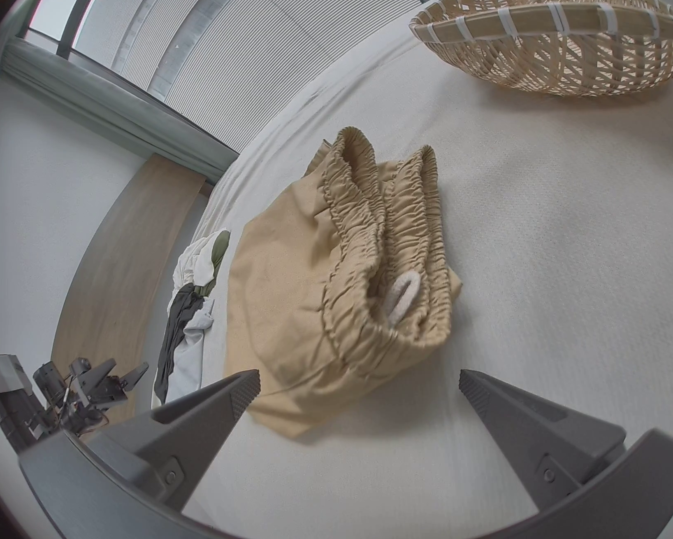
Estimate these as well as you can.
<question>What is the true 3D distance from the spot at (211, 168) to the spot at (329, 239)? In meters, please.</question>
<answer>1.419</answer>
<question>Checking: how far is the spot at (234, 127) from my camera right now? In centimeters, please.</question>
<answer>107.0</answer>
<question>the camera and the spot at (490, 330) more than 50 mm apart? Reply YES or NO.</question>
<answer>YES.</answer>
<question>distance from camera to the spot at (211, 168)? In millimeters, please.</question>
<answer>1159</answer>
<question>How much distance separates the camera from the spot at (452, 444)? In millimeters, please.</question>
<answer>79</answer>
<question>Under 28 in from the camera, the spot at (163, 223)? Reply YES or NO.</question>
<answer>NO.</answer>
